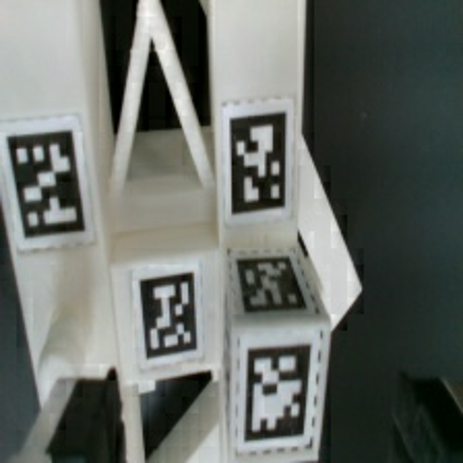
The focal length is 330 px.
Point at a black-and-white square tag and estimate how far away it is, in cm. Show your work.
Pixel: (46, 187)
Endpoints: (7, 187), (85, 178)
Span in pixels = √((85 - 7)² + (187 - 178)²) = 79 px
Physical span ≈ 2.4 cm
Depth = focal length × physical span / span in pixels = 330 × 2.4 / 79 = 10.0 cm
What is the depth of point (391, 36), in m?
0.21
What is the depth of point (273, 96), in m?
0.11
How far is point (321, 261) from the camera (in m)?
0.21
